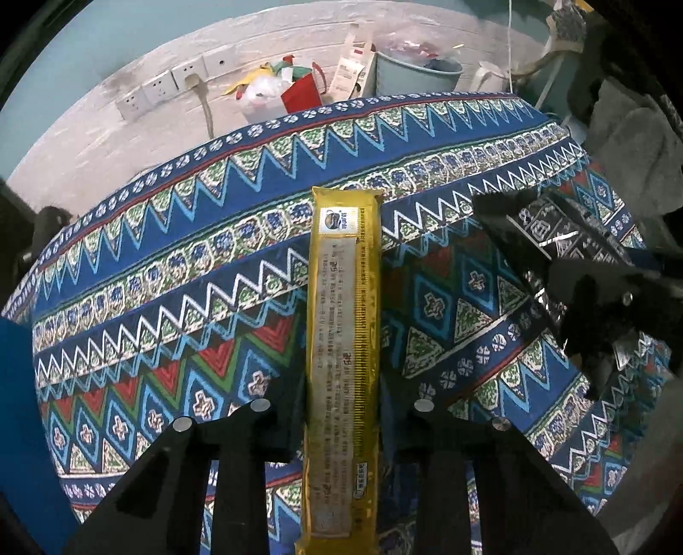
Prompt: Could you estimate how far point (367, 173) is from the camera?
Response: 17.0 centimetres

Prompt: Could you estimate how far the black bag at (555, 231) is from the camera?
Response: 8.0 centimetres

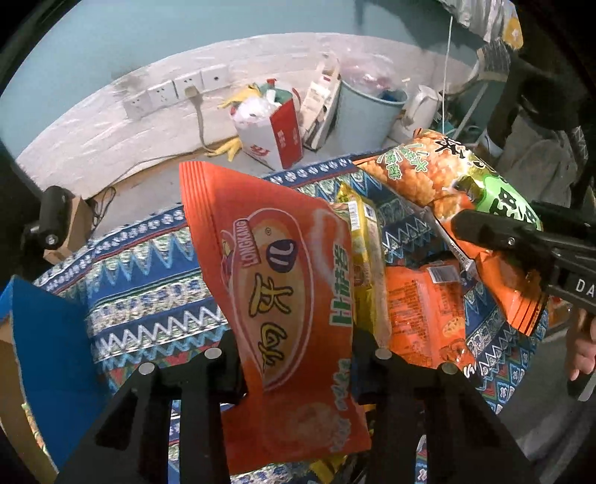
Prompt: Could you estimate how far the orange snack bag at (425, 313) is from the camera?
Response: 17.2 centimetres

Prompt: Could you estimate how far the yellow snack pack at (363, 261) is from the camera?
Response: 19.7 centimetres

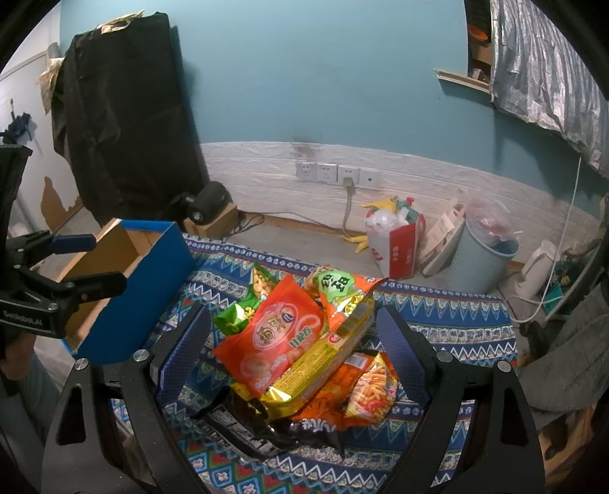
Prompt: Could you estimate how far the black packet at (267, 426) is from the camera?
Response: 20.1 centimetres

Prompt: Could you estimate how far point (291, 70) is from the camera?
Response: 65.7 centimetres

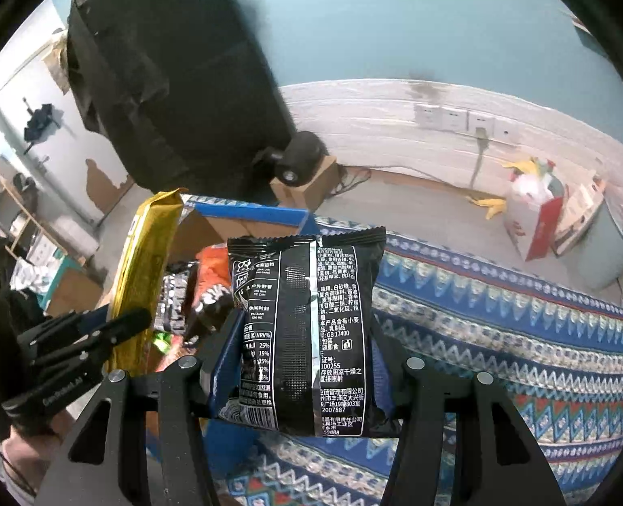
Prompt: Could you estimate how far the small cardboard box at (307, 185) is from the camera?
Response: 88.7 centimetres

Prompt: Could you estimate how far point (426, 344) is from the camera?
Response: 25.3 centimetres

